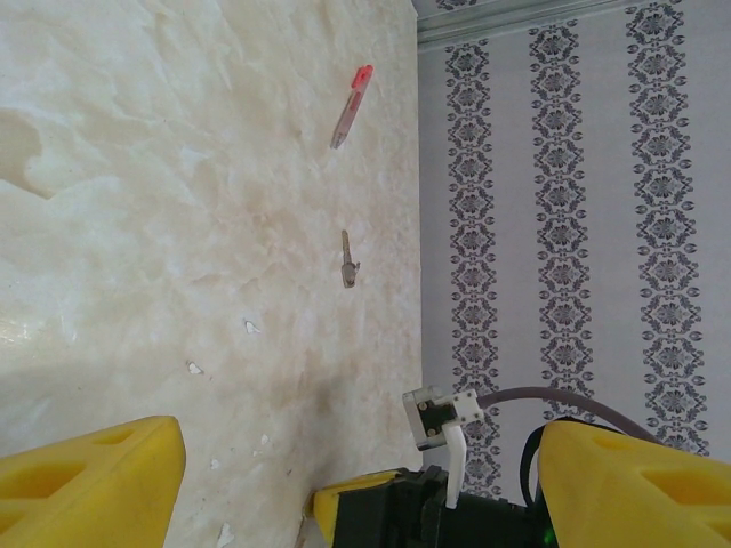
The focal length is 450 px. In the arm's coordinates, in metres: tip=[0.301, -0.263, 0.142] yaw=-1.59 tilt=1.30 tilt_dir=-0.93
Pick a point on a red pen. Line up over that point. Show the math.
Red pen: at (363, 73)
Going straight down, the gripper lands: left of the image
Gap right in the image ≈ 0.301 m
Gap up in the image ≈ 0.306 m
Image right, in the arm's axes = (cos(yaw), sin(yaw)) = (cos(-1.59), sin(-1.59)) = (-0.019, -1.000)
Image up, in the arm's axes = (-sin(yaw), cos(yaw)) = (1.000, -0.019)
Move = gap right · image right + gap up · image up = 0.301 · (-0.019, -1.000) + 0.306 · (1.000, -0.019) = (0.300, -0.307) m
Goal = tip + move = (0.301, -0.263) + (0.300, -0.307) = (0.601, -0.570) m
Distance to move = √(0.300² + (-0.307)²) = 0.429 m
Lined up to begin with (within 0.02 m)? 0.429 ≥ 0.02, so no
